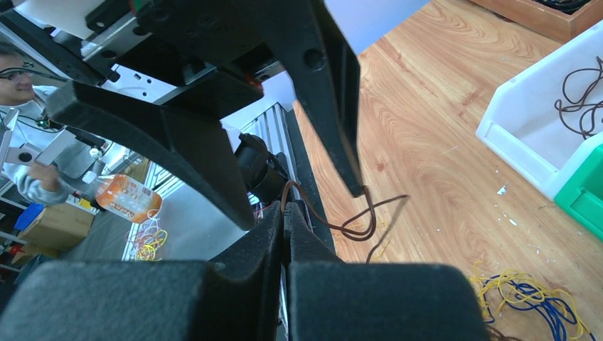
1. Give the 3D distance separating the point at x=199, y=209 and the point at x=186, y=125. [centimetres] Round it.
about 62 cm
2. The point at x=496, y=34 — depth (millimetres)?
about 503 mm
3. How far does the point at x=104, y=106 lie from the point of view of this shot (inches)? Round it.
about 5 in
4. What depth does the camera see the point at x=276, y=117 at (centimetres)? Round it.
about 78 cm
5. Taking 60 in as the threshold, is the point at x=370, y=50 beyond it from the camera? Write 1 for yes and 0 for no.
0
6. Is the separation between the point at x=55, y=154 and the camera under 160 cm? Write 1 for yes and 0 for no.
1
